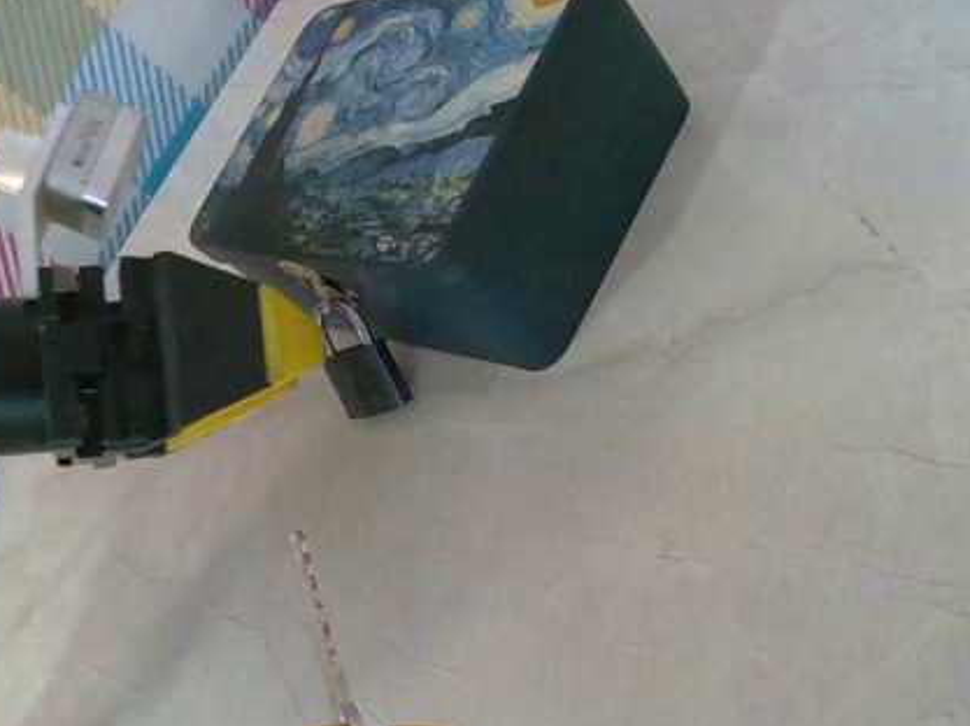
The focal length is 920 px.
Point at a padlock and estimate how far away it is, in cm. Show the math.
Pixel: (364, 373)
Edge pixels: (325, 300), (385, 413)
Size in the image = √((385 - 325)² + (413 - 300)²) = 128 px
Actual size ≈ 5.1 cm
Depth = focal length × actual size / size in the image = 920 × 5.1 / 128 = 36.7 cm
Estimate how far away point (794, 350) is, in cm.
26.9
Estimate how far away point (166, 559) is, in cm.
44.4
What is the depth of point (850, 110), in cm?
29.4
